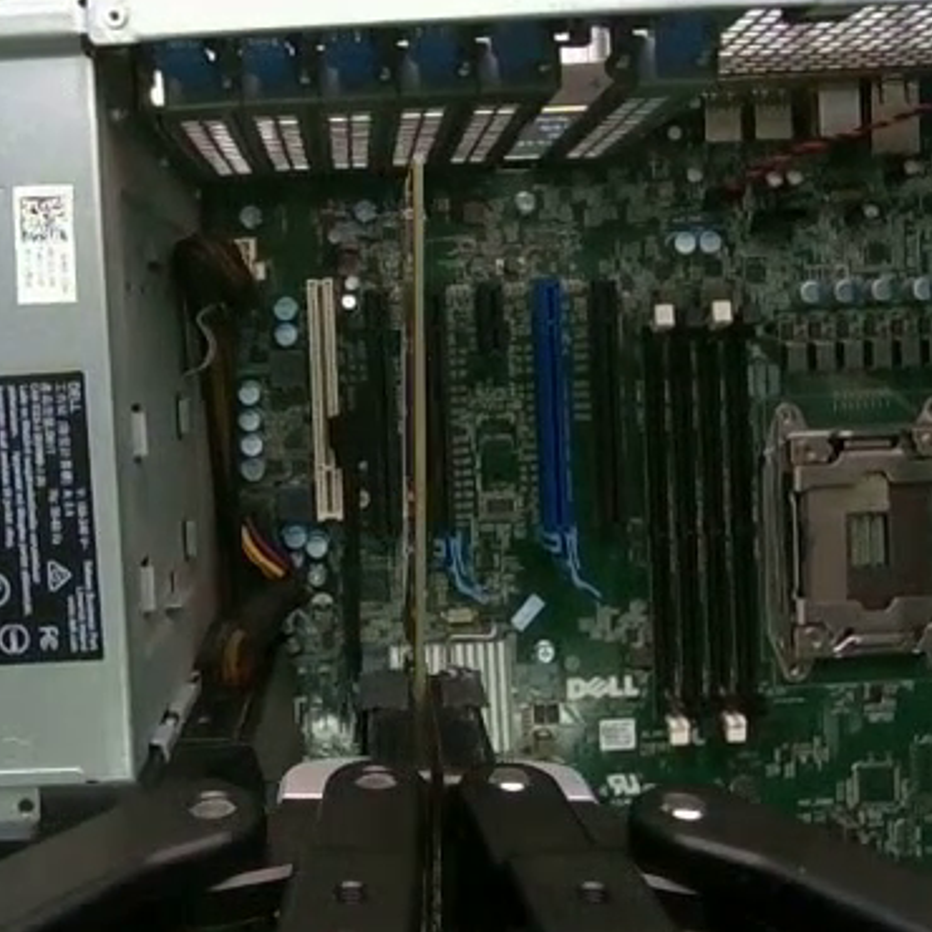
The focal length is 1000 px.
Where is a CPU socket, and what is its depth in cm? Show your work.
Pixel: (870, 560)
Opposite edges: (860, 430), (872, 657)
Size in the image = √((872 - 860)² + (657 - 430)²) = 227 px
True size ≈ 8.3 cm
Distance from the camera = focal length × true size / size in the image = 1000 × 8.3 / 227 = 36.6 cm
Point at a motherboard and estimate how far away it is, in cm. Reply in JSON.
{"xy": [761, 409], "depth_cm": 36.3}
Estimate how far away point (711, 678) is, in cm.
36.3
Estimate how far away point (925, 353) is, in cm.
35.8
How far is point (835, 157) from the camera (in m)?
0.361
